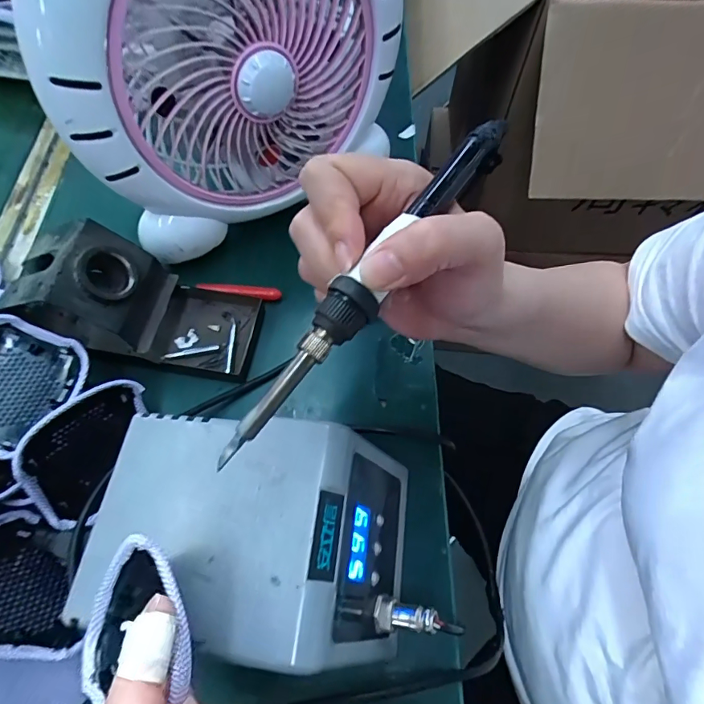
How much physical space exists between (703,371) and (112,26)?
0.382 meters

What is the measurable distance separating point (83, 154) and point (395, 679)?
14.99 inches

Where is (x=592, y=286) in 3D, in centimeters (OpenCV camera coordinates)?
(18.0, -4.9, 33.6)

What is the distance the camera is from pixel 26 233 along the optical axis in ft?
1.339

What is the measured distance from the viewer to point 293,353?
361 millimetres

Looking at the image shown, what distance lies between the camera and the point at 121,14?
0.241m

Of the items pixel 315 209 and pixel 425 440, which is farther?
pixel 425 440

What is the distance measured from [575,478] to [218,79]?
0.403 metres

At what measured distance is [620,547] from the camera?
0.310 meters

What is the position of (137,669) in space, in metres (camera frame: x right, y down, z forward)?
(-0.064, 0.095, 0.135)

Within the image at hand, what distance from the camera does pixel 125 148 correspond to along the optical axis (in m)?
0.291

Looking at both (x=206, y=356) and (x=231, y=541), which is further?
(x=206, y=356)

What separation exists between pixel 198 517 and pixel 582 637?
0.907 ft

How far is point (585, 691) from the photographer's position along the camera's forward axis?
30.8 cm

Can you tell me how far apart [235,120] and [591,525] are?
39.2cm

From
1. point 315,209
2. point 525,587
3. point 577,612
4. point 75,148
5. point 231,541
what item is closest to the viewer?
point 315,209

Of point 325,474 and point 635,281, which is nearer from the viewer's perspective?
point 325,474

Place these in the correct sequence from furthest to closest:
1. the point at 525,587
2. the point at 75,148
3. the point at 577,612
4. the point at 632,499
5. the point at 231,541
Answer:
the point at 525,587
the point at 577,612
the point at 75,148
the point at 632,499
the point at 231,541

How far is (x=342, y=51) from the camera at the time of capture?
346 mm

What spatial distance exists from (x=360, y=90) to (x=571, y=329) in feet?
0.829

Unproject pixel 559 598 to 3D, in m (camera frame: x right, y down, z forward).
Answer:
(0.153, 0.182, 0.332)

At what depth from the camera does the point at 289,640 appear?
7.73 inches

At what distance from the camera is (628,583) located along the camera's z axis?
0.975 ft
